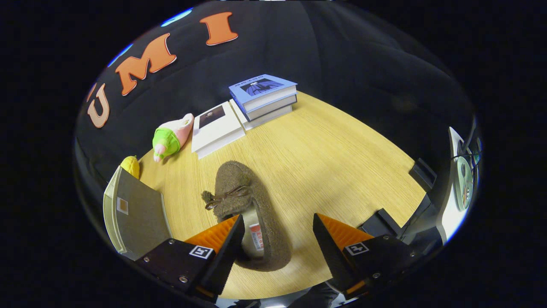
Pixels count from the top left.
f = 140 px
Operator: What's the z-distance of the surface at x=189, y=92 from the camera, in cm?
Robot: The surface at x=189, y=92 sits about 51.4 centimeters away.
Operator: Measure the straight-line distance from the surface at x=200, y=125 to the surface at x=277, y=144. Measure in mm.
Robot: 299 millimeters or so.
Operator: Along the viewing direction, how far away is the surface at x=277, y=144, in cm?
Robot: The camera is 32.0 centimeters from the surface at x=277, y=144.
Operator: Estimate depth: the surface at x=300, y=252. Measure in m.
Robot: It's 0.160 meters away.
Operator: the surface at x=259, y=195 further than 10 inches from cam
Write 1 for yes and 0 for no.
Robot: 0
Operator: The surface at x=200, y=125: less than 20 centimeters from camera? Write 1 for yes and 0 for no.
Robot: 0
